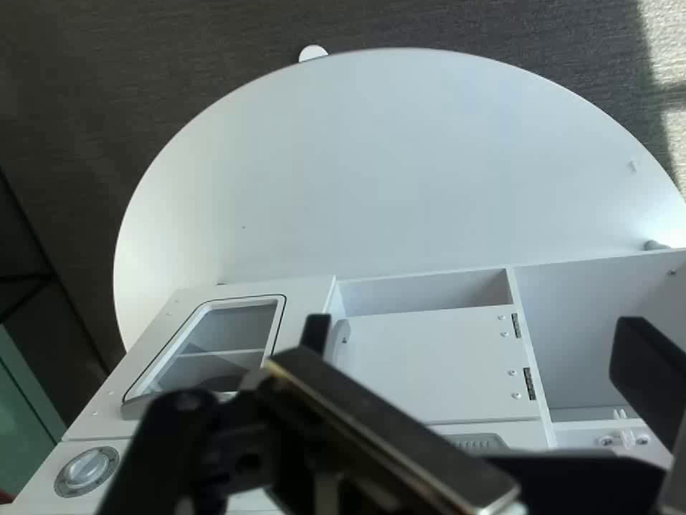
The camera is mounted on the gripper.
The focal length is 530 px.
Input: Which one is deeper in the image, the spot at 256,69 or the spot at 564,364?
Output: spot at 256,69
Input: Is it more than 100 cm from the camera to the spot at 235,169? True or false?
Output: False.
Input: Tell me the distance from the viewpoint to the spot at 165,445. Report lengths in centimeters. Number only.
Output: 9.0
